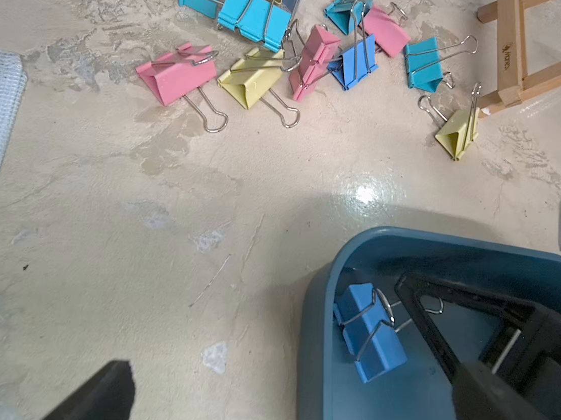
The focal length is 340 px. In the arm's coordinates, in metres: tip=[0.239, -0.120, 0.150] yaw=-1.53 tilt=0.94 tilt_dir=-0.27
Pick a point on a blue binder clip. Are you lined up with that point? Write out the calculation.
Blue binder clip: at (370, 336)
Where the gripper would land if it went straight down: (215, 358)
Offset right in the image ≈ 0.094 m
Offset up in the image ≈ 0.011 m
Image right, in the arm's axes = (cos(yaw), sin(yaw)) = (cos(-1.53), sin(-1.53)) = (0.041, -0.999)
Image up, in the arm's axes = (-sin(yaw), cos(yaw)) = (0.999, 0.041)
Move = offset right * image right + offset up * image up = 0.094 * (0.041, -0.999) + 0.011 * (0.999, 0.041) = (0.015, -0.093) m
Goal = tip + move = (0.239, -0.120) + (0.015, -0.093) = (0.254, -0.213) m
Distance to move = sqrt(0.015^2 + (-0.093)^2) = 0.094 m
Lined up (within 0.02 m)? 0.094 >= 0.02, so no
